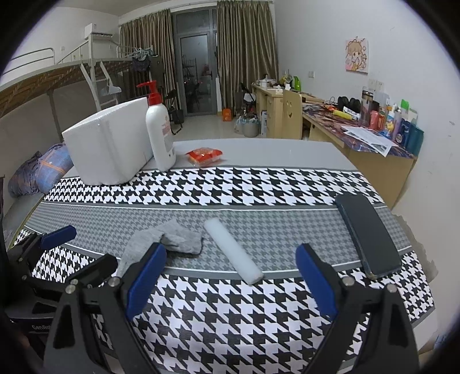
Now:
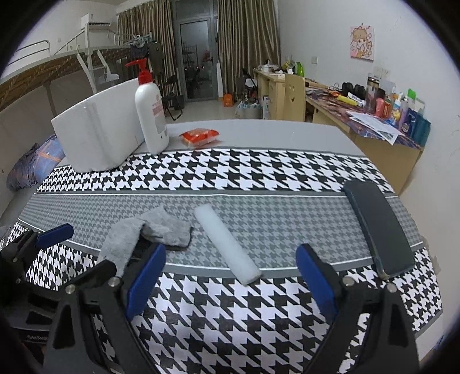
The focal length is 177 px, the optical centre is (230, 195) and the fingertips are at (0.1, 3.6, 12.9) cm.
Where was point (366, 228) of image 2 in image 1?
[355, 236]
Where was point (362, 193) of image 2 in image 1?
[353, 205]
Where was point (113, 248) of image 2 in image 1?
[134, 255]
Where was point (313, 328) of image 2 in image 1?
[309, 321]
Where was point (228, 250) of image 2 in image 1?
[235, 256]
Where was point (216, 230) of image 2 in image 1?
[224, 240]
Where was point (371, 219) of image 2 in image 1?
[360, 227]
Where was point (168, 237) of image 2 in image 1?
[184, 245]
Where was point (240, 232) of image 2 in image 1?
[244, 241]
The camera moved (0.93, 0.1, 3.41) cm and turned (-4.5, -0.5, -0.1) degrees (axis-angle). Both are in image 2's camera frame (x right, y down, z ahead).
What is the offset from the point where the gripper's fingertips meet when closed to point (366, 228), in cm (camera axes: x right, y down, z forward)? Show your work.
Same point in image 1: (355, 236)
Lens distortion: too large to triangulate
Depth ~ 16.9 cm
Right of the camera ~ 17.0 cm
Down from the camera ~ 4.0 cm
From the fingertips = (right, down, depth) - fingertips = (17.0, 4.0, 16.9) - (0.1, 3.6, 12.9) = (16.9, 0.4, 4.0) cm
Is that point where the fingertips would close? no
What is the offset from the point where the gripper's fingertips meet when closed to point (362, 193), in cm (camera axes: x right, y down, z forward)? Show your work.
Same point in image 1: (353, 205)
Lens distortion: too large to triangulate
Depth ~ 21.1 cm
Right of the camera ~ 20.0 cm
Down from the camera ~ -0.4 cm
From the fingertips = (right, down, depth) - fingertips = (20.0, -0.4, 21.1) - (0.1, 3.6, 12.9) = (19.9, -4.0, 8.2) cm
Is that point where the fingertips would close? no
